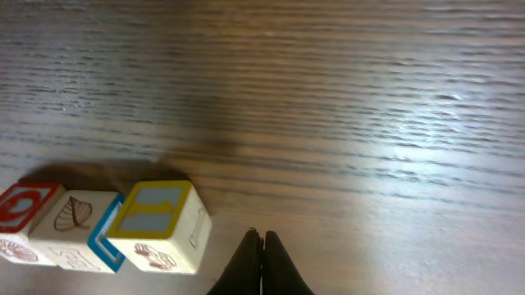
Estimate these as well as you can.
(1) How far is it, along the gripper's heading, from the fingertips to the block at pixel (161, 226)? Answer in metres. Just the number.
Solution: 0.012
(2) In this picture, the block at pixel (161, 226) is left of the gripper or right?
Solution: left
